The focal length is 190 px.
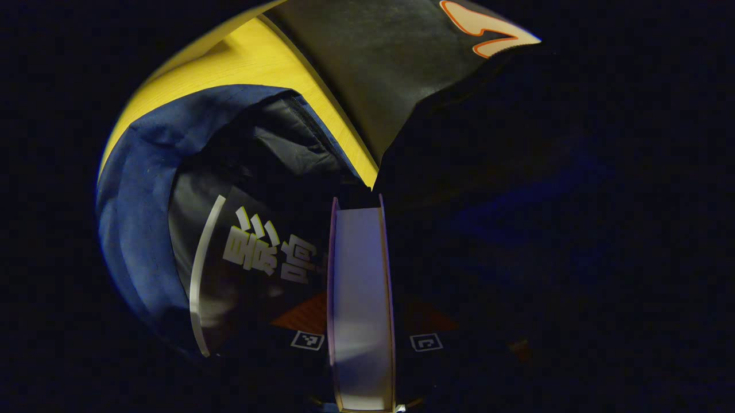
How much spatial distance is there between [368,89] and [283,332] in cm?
43.4

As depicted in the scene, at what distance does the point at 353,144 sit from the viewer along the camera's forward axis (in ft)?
1.35

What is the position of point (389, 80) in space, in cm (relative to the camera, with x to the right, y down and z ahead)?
(4.5, -29.3, 27.6)

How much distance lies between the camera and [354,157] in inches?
15.84

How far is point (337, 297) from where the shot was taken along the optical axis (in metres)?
0.08

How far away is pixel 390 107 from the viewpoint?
0.34 m

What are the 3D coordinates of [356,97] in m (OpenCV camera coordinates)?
(-0.022, -0.284, 0.336)

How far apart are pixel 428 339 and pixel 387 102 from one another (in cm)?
42.6

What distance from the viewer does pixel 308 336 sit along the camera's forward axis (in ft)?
0.20

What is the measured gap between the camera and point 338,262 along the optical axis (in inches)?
3.71

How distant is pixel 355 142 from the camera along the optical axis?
421mm

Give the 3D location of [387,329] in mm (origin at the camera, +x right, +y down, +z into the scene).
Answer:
(10, 65, 71)

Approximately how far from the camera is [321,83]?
0.32 meters

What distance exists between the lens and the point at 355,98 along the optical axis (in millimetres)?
340
